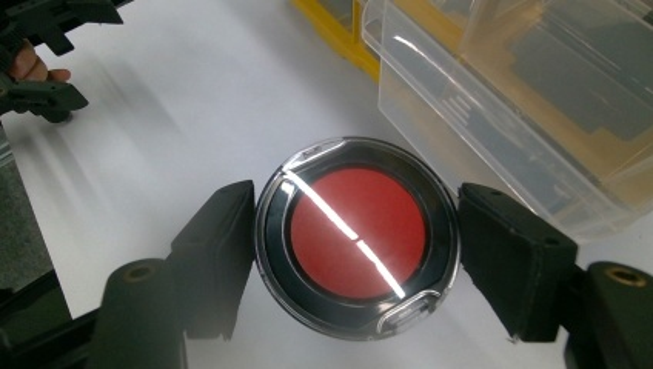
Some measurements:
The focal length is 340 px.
[INFO] the spot at pixel column 319, row 16 distance from lens: 0.366 m
[INFO] lens-to-spot at pixel column 593, row 179 distance: 0.186 m
[INFO] direct distance the spot at pixel column 102, row 137–the spot at pixel column 330, row 271: 0.363 m
[INFO] distance camera to the spot at pixel column 384, row 185: 0.091 m
[INFO] nearest to cam (the spot at pixel column 330, row 271|the spot at pixel column 187, row 71): the spot at pixel column 330, row 271
[INFO] the spot at pixel column 102, row 137 observed depth: 0.352 m
[INFO] the spot at pixel column 273, row 88 range from camera: 0.362 m
